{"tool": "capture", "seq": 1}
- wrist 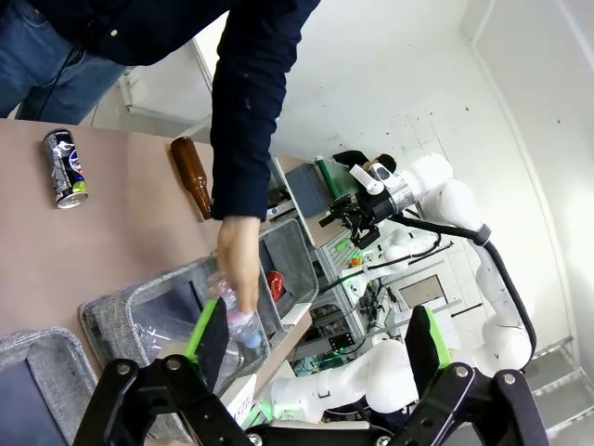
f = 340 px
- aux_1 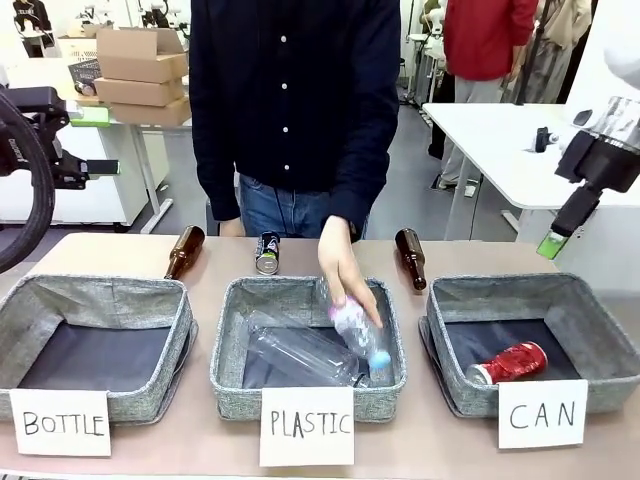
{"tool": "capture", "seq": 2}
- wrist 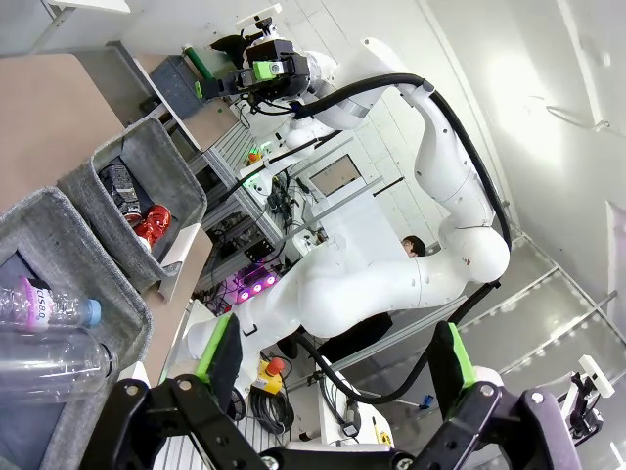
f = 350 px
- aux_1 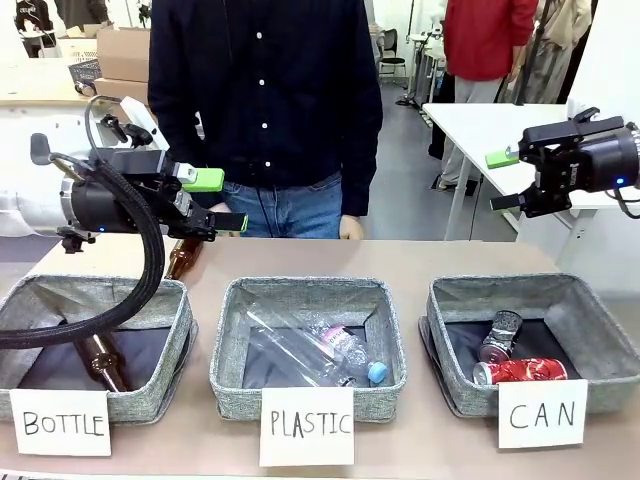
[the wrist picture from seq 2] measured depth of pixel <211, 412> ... 3.6 inches
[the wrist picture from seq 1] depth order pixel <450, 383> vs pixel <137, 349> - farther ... pixel <137, 349>
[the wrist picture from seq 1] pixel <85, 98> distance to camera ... 22.9 inches
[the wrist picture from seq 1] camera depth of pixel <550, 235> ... 73.9 inches
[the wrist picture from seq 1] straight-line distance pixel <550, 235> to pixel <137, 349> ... 100.0 inches
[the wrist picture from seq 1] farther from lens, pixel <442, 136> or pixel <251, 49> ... pixel <442, 136>
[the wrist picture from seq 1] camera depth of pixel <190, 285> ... 23.7 inches
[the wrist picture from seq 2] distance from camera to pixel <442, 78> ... 79.0 inches
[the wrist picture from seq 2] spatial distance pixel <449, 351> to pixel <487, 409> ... 1.4 inches
